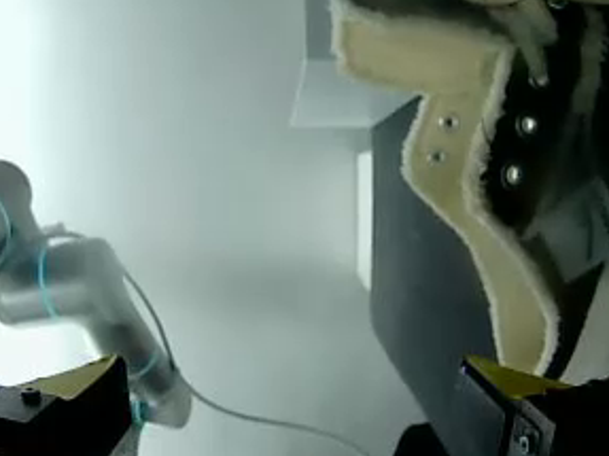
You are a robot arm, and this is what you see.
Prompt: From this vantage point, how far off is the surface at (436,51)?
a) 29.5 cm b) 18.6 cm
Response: b)

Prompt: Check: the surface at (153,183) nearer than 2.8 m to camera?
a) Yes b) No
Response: a)

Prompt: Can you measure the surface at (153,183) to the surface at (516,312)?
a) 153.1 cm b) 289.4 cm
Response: a)

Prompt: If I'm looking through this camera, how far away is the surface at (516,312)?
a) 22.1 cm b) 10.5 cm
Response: a)

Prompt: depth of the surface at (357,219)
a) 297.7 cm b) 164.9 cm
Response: b)

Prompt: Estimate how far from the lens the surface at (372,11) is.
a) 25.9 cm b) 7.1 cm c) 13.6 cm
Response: c)

